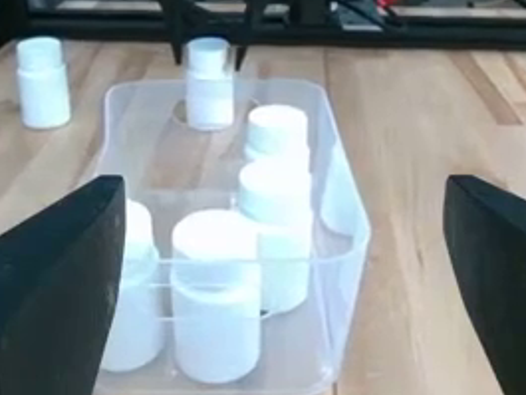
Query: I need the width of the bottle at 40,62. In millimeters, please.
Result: 40mm.
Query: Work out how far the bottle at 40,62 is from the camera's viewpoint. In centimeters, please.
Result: 52.2cm.
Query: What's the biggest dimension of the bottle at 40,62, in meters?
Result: 0.076m.
